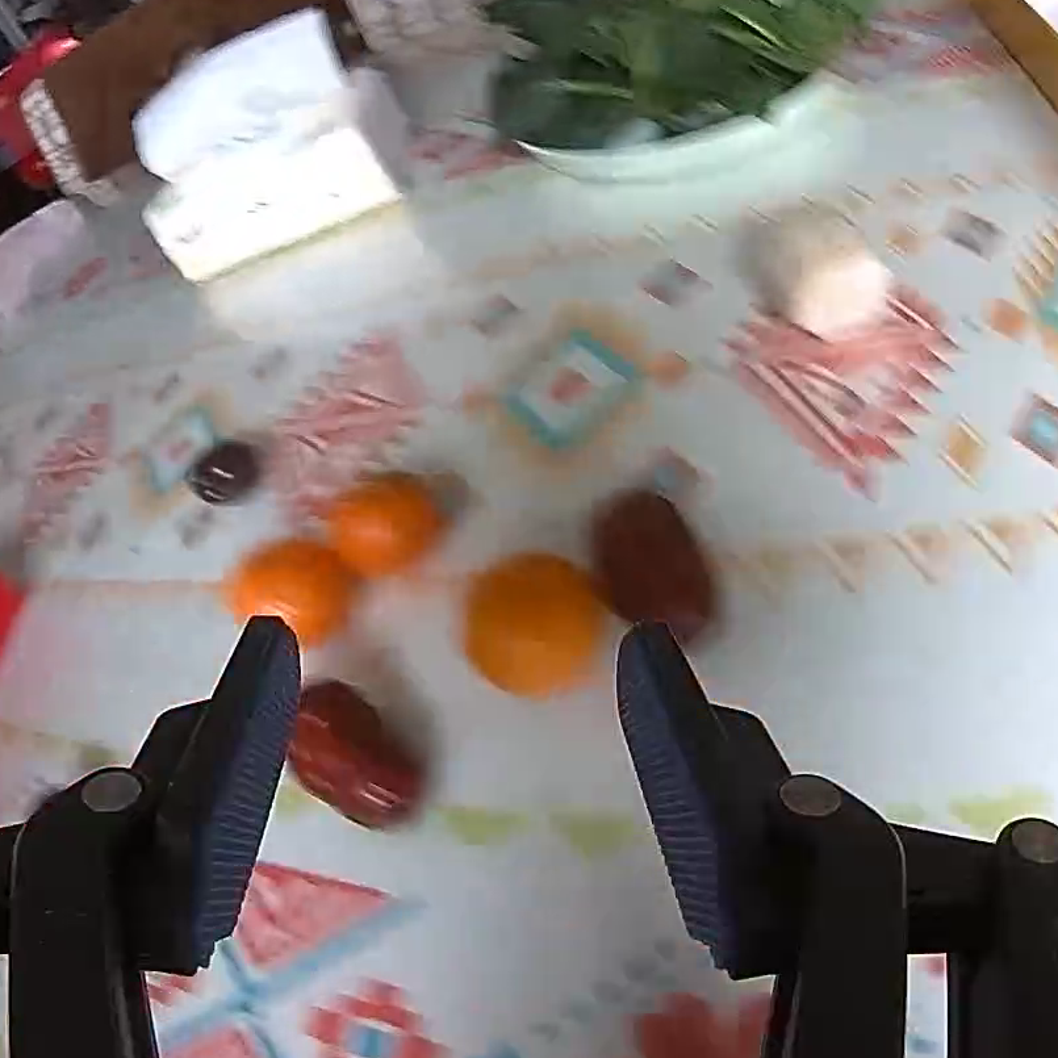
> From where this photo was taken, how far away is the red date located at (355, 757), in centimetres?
18.8 cm.
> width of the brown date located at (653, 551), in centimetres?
2.8 cm.
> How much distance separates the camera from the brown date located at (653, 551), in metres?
0.190 m.
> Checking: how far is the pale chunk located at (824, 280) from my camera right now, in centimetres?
21.7 cm.
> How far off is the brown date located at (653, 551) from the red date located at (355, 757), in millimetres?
89 mm.
